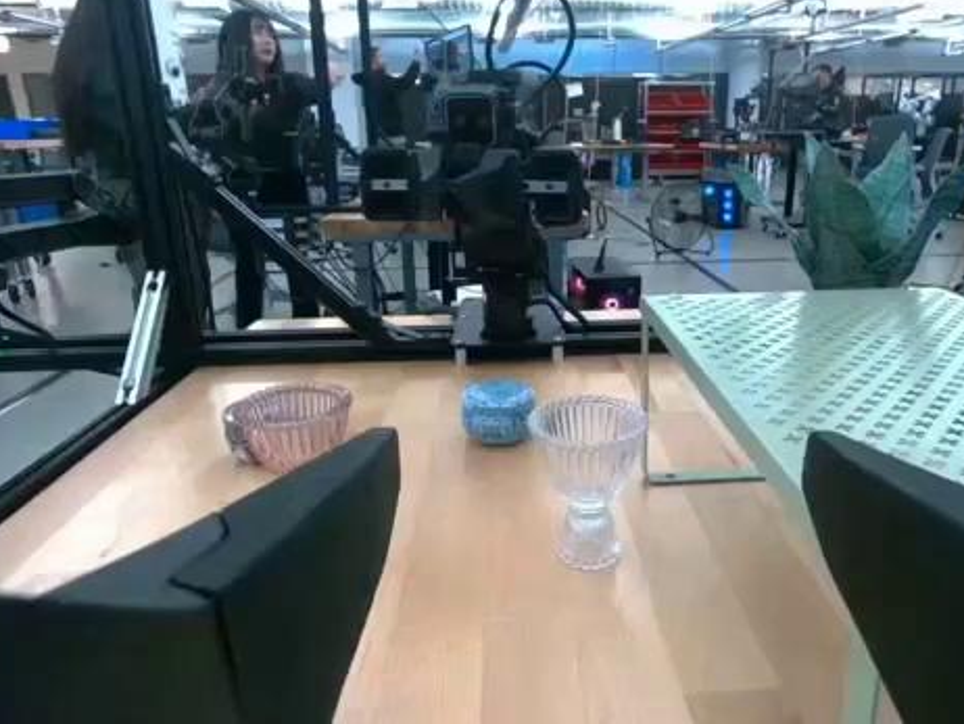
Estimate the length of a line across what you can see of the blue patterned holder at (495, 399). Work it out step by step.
True size: about 5.5 cm
Opposite edges: (497, 380), (497, 445)
Size in pixels = 445 - 380 = 65 px
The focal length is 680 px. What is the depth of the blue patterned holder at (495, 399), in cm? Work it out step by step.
Distance from the camera = focal length * true size / size in pixels = 680 * 5.5 / 65 = 57.5 cm
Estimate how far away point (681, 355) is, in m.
0.37
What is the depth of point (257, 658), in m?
0.07
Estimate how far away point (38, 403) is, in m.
0.65
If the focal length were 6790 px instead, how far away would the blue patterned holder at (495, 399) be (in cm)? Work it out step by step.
Distance from the camera = focal length * true size / size in pixels = 6790 * 5.5 / 65 = 574.5 cm
